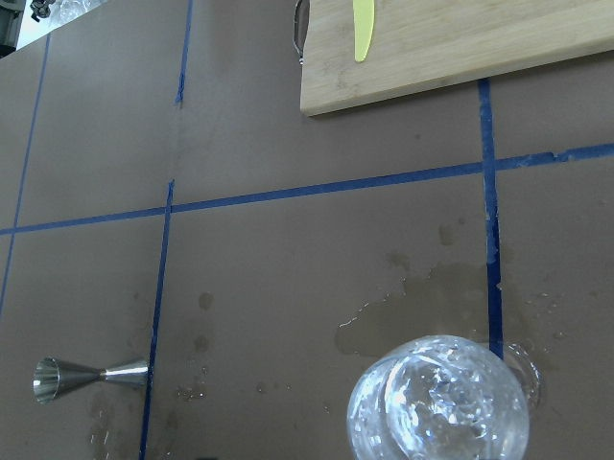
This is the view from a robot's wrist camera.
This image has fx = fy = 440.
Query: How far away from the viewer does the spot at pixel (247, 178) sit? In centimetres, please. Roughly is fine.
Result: Somewhere near 53 centimetres.
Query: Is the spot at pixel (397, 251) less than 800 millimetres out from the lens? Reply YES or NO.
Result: YES
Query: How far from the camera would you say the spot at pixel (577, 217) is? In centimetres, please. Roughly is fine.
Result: 34 centimetres, roughly.
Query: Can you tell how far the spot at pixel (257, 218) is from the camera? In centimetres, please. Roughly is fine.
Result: Its depth is about 51 centimetres.
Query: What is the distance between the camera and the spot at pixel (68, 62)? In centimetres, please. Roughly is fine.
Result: About 81 centimetres.
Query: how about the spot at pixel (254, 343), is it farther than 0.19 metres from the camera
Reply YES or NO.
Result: YES
